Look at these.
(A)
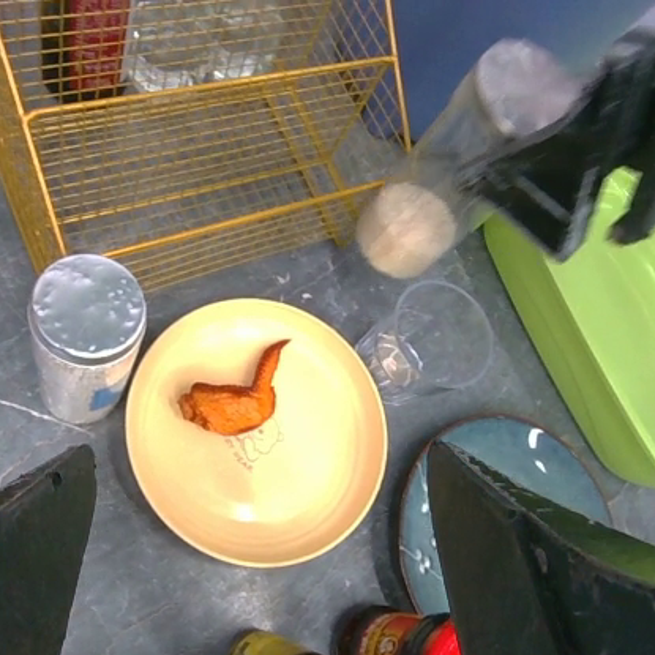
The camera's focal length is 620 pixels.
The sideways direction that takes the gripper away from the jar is left.
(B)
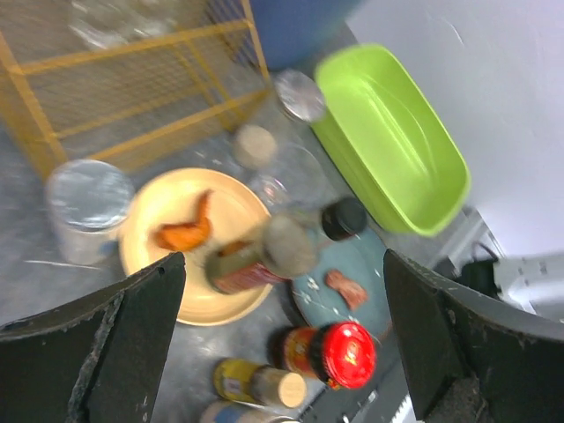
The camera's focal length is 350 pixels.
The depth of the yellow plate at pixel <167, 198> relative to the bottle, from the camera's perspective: farther.
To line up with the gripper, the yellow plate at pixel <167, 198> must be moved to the right in this image.
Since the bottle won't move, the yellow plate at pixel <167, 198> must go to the right in the image to meet it.
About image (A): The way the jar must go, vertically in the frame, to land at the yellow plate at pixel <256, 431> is down.
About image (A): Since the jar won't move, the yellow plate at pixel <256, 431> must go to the right in the image to meet it.
